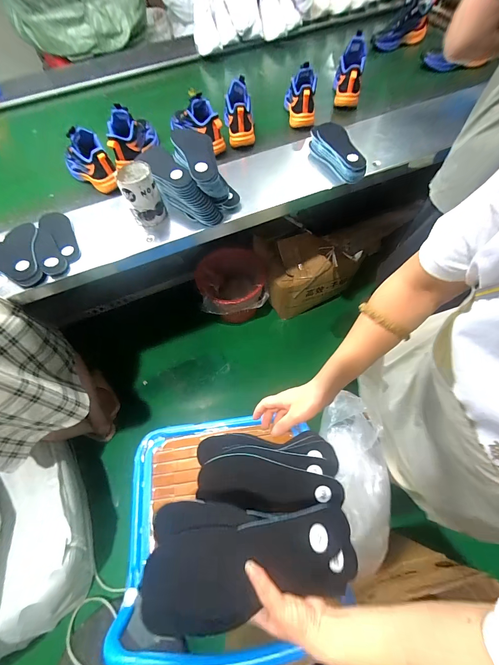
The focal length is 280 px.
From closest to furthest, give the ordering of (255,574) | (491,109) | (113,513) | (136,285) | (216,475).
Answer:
(255,574), (216,475), (491,109), (113,513), (136,285)

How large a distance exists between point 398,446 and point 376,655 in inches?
16.90

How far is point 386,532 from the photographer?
0.668m

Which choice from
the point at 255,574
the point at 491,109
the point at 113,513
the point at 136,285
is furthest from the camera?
the point at 136,285

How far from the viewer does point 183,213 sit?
0.740 m

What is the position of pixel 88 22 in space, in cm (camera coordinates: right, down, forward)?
(-96.2, -184.6, 167.5)

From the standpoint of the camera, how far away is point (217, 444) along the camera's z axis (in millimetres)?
540

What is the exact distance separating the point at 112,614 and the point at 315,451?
0.938 m

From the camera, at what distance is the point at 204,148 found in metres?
0.759

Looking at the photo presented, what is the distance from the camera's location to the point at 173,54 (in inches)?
54.31

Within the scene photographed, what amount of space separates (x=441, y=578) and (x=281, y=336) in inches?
37.05

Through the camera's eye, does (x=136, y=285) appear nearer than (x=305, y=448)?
No

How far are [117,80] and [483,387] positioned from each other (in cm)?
168.5

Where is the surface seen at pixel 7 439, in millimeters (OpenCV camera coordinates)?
(-624, 276, 708)

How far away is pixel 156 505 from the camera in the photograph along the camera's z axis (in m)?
0.533

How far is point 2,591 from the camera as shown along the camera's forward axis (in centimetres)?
71.4

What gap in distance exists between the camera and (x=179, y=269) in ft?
3.924

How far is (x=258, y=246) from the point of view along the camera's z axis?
123.3 cm

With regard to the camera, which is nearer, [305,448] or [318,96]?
[305,448]

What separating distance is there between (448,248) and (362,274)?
107.0cm

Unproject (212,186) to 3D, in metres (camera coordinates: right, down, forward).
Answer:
(-0.088, -0.342, 0.657)

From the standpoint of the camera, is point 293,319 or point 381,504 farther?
point 293,319

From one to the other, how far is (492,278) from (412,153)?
827mm
